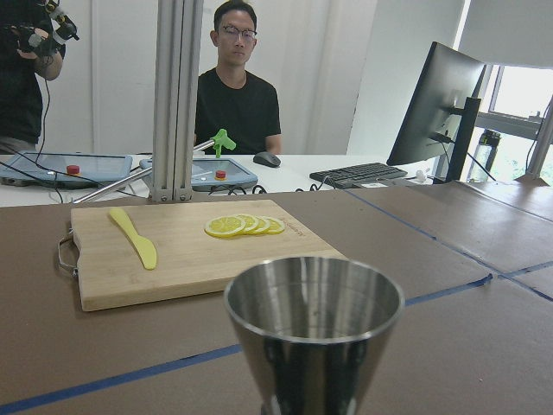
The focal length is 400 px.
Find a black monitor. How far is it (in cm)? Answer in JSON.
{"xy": [450, 79], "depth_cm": 110.6}
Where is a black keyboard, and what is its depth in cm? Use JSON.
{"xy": [342, 177], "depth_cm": 135.2}
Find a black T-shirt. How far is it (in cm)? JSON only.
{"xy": [246, 111], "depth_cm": 179.3}
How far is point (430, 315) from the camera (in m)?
0.479
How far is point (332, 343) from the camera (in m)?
0.178
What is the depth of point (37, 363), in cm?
32.9
